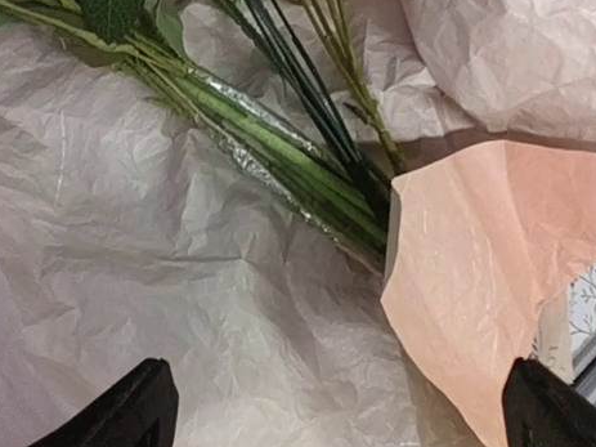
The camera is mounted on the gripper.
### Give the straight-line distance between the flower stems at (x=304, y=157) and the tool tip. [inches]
4.9

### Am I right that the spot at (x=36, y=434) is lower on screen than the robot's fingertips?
yes

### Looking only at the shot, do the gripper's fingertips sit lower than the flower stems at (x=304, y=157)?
yes

